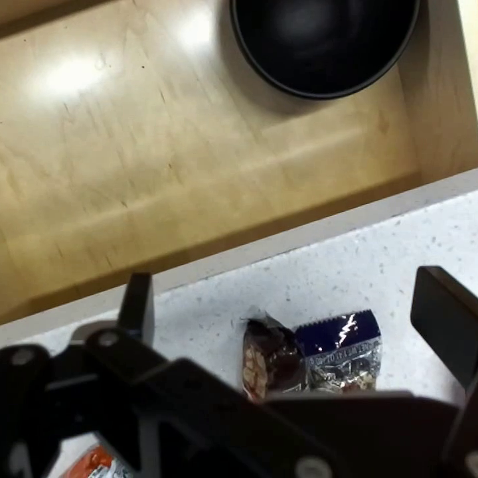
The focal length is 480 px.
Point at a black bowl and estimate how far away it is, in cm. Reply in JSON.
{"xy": [327, 66], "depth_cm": 34.9}
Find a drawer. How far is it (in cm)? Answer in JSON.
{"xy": [161, 153], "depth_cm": 38.6}
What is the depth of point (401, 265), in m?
0.25
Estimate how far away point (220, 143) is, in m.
0.39
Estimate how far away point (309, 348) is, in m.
0.25
